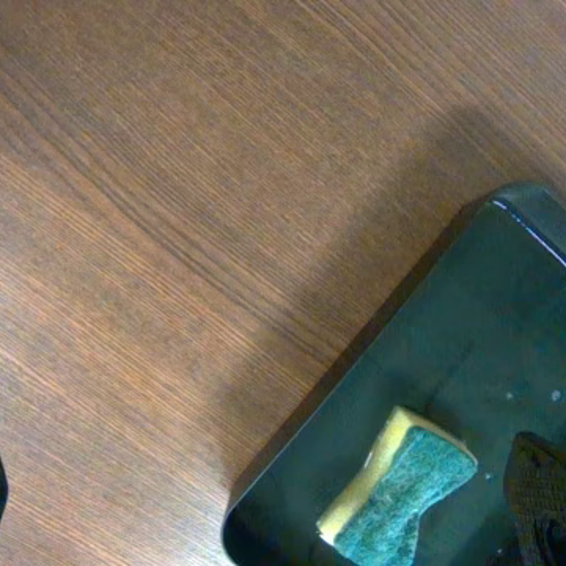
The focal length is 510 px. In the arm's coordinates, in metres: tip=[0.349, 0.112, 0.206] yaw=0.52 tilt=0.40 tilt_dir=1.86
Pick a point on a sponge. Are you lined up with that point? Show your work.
Sponge: pixel (420, 463)
Going straight down, the gripper lands at: (224, 314)
Offset right in the image ≈ 0.115 m
Offset up in the image ≈ -0.085 m
Image right, in the arm's axes = (cos(yaw), sin(yaw)) = (cos(0.52), sin(0.52)) = (0.868, 0.497)
Image up, in the arm's axes = (-sin(yaw), cos(yaw)) = (-0.497, 0.868)
Move = offset right * image right + offset up * image up = 0.115 * (0.868, 0.497) + (-0.085) * (-0.497, 0.868) = (0.142, -0.017) m
Target = tip + move = (0.349, 0.112) + (0.142, -0.017) = (0.491, 0.095) m
Distance to move = sqrt(0.142^2 + (-0.017)^2) = 0.143 m
Lined up (within 0.02 m)? 0.143 >= 0.02, so no
